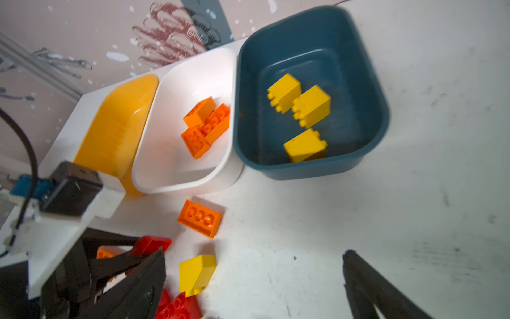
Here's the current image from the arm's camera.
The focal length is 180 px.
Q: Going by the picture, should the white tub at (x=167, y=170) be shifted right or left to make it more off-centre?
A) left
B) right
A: A) left
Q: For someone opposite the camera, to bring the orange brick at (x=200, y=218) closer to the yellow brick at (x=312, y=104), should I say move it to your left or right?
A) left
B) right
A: A) left
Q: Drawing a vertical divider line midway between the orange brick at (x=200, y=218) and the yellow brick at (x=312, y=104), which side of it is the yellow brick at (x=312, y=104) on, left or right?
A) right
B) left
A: A) right
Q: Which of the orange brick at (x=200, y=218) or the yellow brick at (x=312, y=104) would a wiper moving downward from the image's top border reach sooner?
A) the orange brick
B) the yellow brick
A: B) the yellow brick
